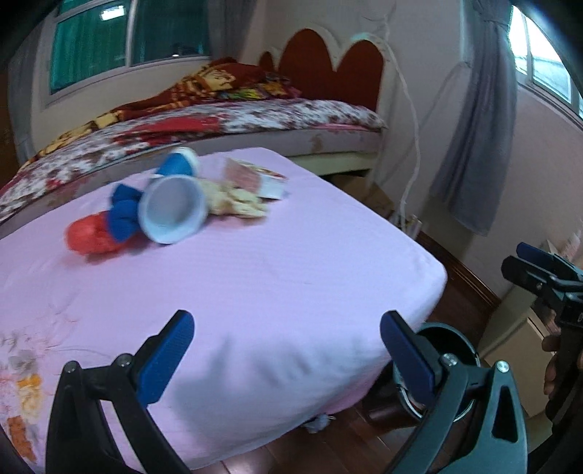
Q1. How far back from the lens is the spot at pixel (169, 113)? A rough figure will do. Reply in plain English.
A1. 744 millimetres, roughly.

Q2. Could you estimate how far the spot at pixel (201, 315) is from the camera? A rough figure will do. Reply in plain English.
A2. 183 millimetres from the camera.

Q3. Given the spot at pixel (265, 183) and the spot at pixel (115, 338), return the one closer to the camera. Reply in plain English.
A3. The closer one is the spot at pixel (115, 338).

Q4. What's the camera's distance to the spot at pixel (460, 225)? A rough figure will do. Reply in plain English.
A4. I'd estimate 776 millimetres.

